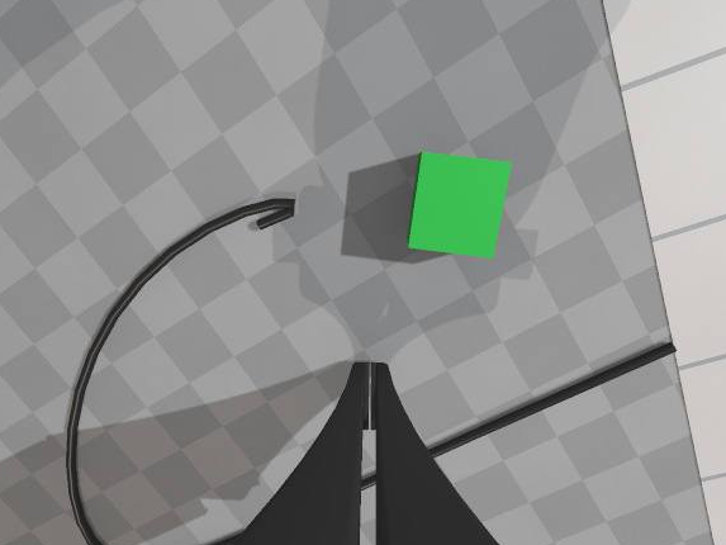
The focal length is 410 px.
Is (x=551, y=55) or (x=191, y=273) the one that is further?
(x=191, y=273)

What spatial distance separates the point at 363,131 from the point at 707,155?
10.9 centimetres

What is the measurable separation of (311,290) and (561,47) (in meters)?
0.113

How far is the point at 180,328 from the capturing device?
0.160 meters

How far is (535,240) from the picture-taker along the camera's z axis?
14.1 centimetres

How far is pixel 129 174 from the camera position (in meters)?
0.146

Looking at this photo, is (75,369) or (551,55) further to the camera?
(75,369)

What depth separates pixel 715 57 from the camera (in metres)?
0.123

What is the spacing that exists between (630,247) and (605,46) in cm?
6.4

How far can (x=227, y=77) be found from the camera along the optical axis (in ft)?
0.445

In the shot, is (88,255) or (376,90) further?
(88,255)

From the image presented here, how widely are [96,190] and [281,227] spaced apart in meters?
0.068

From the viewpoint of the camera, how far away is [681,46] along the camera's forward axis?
0.404 ft

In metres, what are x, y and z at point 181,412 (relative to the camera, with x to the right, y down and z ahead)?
(-0.074, 0.057, 0.169)

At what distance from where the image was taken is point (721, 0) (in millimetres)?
119

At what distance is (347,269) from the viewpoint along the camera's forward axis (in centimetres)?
14.9

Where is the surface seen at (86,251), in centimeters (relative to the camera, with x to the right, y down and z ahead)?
(-10.3, -0.8, 15.5)
